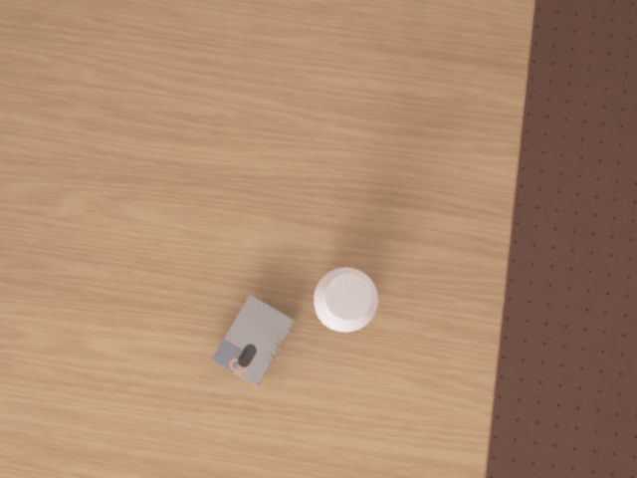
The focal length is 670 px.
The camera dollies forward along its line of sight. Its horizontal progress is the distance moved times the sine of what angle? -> 8°
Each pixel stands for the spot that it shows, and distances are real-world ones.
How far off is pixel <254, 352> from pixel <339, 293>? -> 14.5 centimetres
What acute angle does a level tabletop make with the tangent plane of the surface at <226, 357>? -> 0°
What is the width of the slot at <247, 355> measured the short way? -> 1.1 centimetres
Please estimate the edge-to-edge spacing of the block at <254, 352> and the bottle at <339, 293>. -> 1.8 centimetres
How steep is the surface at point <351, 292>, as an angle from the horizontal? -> 0°
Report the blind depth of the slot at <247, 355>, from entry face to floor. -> 1.6 centimetres
